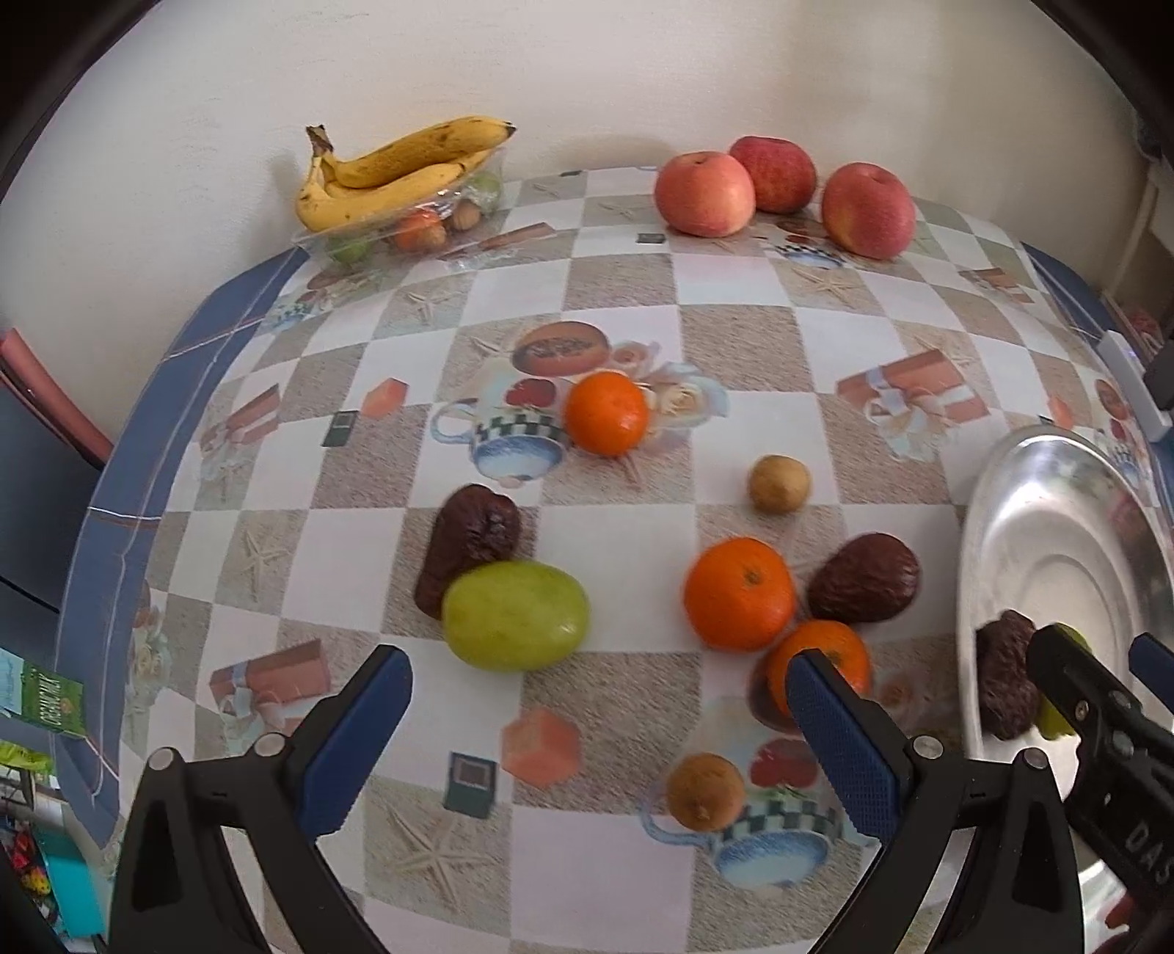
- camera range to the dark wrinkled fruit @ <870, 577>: 5.5 inches
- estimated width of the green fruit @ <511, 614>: 2.0 inches
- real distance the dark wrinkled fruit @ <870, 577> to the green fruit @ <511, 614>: 5.0 inches
